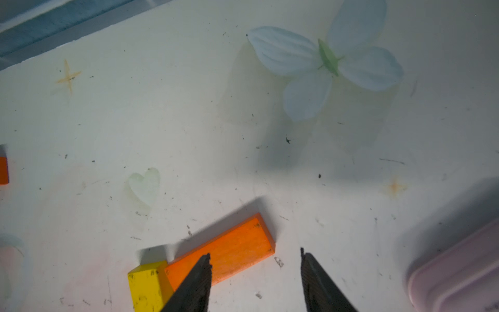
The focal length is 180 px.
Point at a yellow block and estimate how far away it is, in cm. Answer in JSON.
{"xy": [151, 289], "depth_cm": 14.7}
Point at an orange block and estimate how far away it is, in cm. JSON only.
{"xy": [245, 244], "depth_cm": 13.3}
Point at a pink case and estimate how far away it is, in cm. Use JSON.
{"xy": [454, 284], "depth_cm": 10.5}
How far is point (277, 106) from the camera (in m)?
0.145
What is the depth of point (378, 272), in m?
0.128
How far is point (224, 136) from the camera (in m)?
0.153
